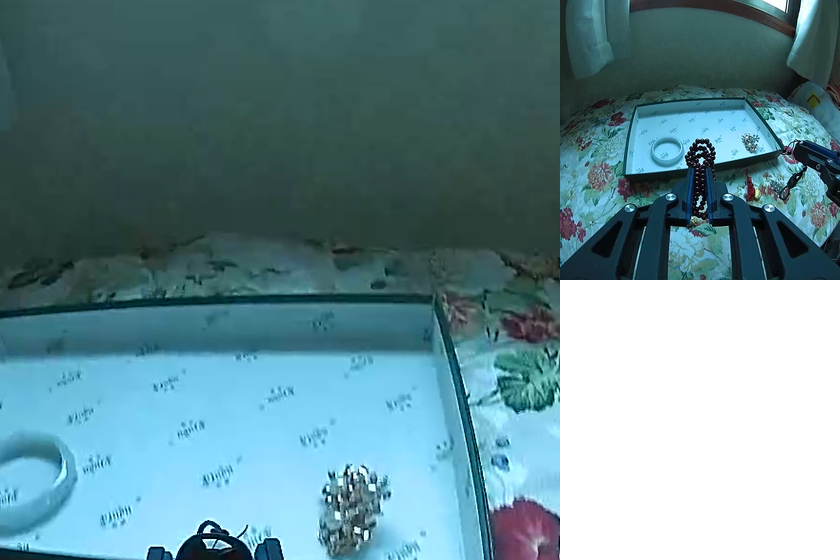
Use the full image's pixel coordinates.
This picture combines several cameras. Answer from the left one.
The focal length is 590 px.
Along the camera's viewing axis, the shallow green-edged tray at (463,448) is 28.3 cm out.
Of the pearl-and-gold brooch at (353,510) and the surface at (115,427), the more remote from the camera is the surface at (115,427).
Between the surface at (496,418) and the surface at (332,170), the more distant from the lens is the surface at (332,170).
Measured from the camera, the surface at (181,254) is 55.2 cm away.
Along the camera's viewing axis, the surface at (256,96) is 56.8 cm out.
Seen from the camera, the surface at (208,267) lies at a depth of 52.2 cm.
